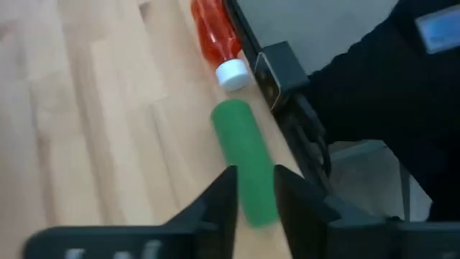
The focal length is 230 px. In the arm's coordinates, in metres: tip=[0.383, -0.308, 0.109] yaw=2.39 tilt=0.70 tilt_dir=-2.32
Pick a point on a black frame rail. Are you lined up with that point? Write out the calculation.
Black frame rail: pixel (277, 68)
Going straight down, the gripper lands at: (246, 188)
Offset right in the picture ≈ 0.025 m
Offset up in the picture ≈ 0.086 m
Picture right, in the arm's axes = (cos(yaw), sin(yaw)) = (cos(2.39), sin(2.39)) = (-0.731, 0.683)
Picture up, in the arm's axes = (-sin(yaw), cos(yaw)) = (-0.683, -0.731)
Move = offset right × picture right + offset up × picture up = 0.025 × (-0.731, 0.683) + 0.086 × (-0.683, -0.731) = (-0.077, -0.046) m
Goal = tip + move = (0.383, -0.308) + (-0.077, -0.046) = (0.306, -0.354) m
Distance to move = √((-0.077)² + (-0.046)²) = 0.090 m
Lined up (within 0.02 m)? 0.090 ≥ 0.02, so no
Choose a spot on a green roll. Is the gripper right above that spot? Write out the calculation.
Green roll: pixel (241, 140)
Going straight down, the gripper lands at: (246, 188)
Offset right in the picture ≈ -0.003 m
Offset up in the picture ≈ 0.037 m
Picture right, in the arm's axes = (cos(yaw), sin(yaw)) = (cos(2.39), sin(2.39)) = (-0.731, 0.683)
Picture up, in the arm's axes = (-sin(yaw), cos(yaw)) = (-0.683, -0.731)
Move = offset right × picture right + offset up × picture up = -0.003 × (-0.731, 0.683) + 0.037 × (-0.683, -0.731) = (-0.023, -0.029) m
Goal = tip + move = (0.383, -0.308) + (-0.023, -0.029) = (0.360, -0.337) m
Distance to move = √((-0.023)² + (-0.029)²) = 0.037 m
Lined up (within 0.02 m)? 0.037 ≥ 0.02, so no
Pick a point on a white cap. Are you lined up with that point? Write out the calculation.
White cap: pixel (233, 74)
Going straight down, the gripper lands at: (246, 188)
Offset right in the picture ≈ -0.009 m
Offset up in the picture ≈ 0.101 m
Picture right, in the arm's axes = (cos(yaw), sin(yaw)) = (cos(2.39), sin(2.39)) = (-0.731, 0.683)
Picture up, in the arm's axes = (-sin(yaw), cos(yaw)) = (-0.683, -0.731)
Move = offset right × picture right + offset up × picture up = -0.009 × (-0.731, 0.683) + 0.101 × (-0.683, -0.731) = (-0.062, -0.080) m
Goal = tip + move = (0.383, -0.308) + (-0.062, -0.080) = (0.321, -0.388) m
Distance to move = √((-0.062)² + (-0.080)²) = 0.101 m
Lined up (within 0.02 m)? 0.101 ≥ 0.02, so no
